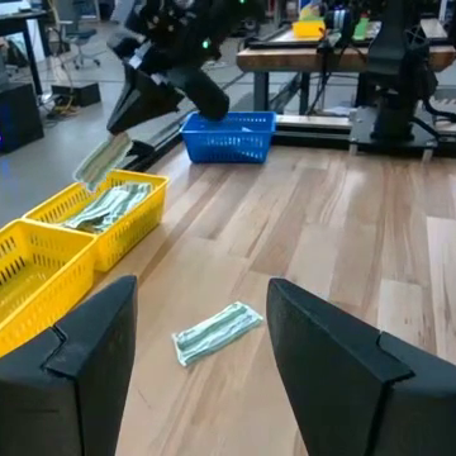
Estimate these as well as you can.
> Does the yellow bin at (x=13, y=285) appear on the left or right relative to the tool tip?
Left.
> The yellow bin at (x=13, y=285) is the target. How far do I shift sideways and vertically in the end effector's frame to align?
7.1 inches to the left, 5.9 inches down.
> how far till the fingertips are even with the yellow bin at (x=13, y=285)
11.8 inches.
